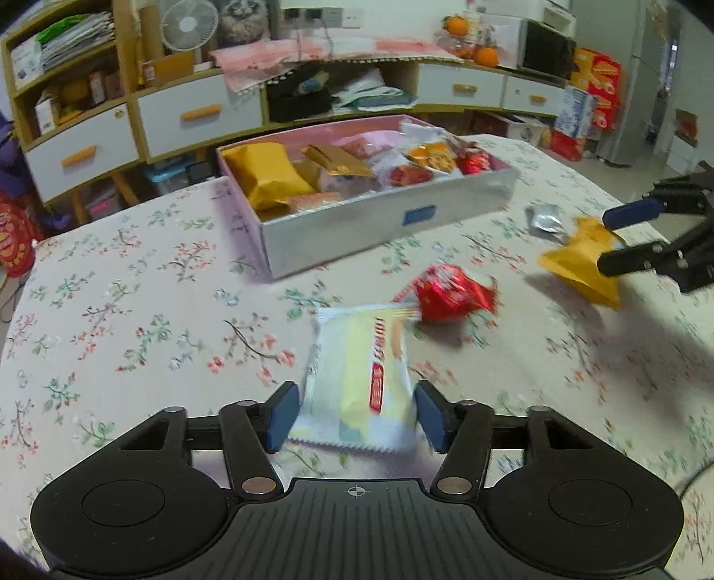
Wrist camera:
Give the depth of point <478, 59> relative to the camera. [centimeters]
about 107.1 centimeters

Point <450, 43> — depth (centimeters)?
about 105.9 centimeters

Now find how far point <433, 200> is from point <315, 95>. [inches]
about 33.5 inches

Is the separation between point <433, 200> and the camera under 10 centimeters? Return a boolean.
false

